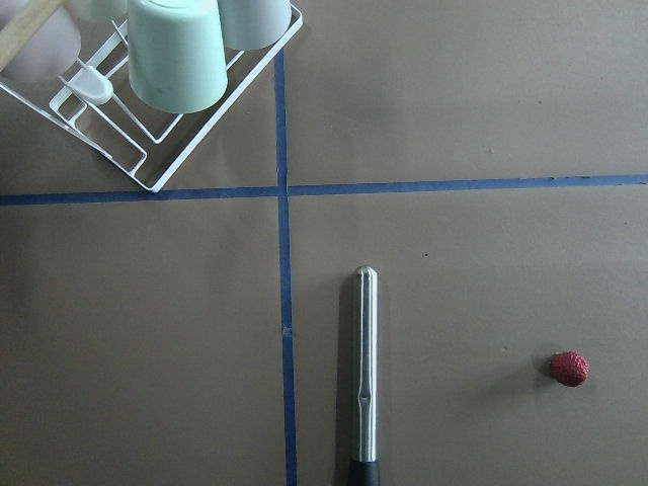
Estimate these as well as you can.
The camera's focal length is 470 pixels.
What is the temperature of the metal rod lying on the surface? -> The photo cannot show its temperature.
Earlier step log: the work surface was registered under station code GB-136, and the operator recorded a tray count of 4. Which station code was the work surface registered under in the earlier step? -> The work surface was registered under station code GB-136.
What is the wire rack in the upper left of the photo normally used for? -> It is normally used for holding cups and other dishes while they drain and dry.
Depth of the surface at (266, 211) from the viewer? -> I'd say 17.8 inches.
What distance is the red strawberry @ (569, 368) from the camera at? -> I'd say 16.5 inches.
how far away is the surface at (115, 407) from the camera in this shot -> 17.1 inches from the camera.
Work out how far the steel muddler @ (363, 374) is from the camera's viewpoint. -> About 16.6 inches from the camera.
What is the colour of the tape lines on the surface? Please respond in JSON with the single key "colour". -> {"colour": "blue"}
